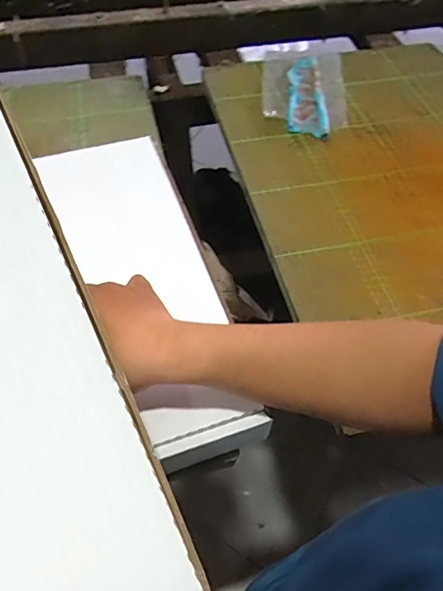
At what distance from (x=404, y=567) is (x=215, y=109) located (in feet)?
2.061

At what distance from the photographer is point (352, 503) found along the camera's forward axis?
1.210 metres

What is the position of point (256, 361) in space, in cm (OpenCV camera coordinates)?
(2.3, 4.4, 30.9)

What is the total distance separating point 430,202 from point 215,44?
51.9cm

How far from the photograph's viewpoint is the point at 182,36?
2.777ft

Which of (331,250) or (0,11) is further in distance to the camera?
(0,11)

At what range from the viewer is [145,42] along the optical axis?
82.7cm

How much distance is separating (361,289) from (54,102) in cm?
51.6

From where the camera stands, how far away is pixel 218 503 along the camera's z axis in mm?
1247

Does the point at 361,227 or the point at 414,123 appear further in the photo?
the point at 414,123

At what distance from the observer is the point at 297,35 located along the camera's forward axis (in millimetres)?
844

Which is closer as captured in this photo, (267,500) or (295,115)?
(295,115)

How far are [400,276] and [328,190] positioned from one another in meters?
0.148

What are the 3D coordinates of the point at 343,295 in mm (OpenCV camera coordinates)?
(127, 0, 484)

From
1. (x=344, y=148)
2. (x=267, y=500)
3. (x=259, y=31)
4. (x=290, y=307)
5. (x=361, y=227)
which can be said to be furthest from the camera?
(x=267, y=500)

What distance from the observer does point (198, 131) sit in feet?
2.934

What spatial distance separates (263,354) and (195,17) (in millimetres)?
715

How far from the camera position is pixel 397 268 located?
50.5 centimetres

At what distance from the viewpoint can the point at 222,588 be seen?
1.217 m

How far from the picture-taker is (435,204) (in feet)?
1.872

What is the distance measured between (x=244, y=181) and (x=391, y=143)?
8.74 inches

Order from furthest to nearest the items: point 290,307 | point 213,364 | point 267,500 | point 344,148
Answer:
point 267,500, point 344,148, point 290,307, point 213,364

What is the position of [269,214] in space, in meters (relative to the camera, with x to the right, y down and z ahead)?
(0.056, -0.095, 0.546)
